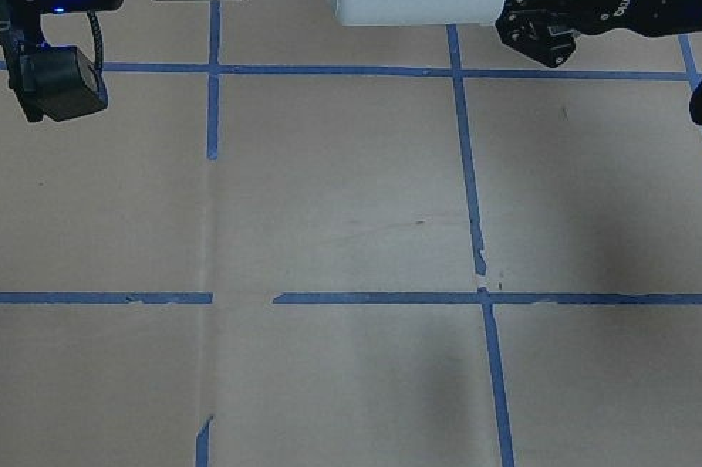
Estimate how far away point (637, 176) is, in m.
0.938
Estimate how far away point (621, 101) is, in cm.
98.0
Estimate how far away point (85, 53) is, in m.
0.977
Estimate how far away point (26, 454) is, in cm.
78.0
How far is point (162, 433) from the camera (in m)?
0.794
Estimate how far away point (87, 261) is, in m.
0.865
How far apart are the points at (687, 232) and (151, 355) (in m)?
0.494
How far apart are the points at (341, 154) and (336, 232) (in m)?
0.082
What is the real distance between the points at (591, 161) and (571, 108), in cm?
5.9
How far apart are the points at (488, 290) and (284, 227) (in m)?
0.188
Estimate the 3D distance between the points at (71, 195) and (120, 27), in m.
0.190
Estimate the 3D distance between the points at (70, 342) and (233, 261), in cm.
15.5
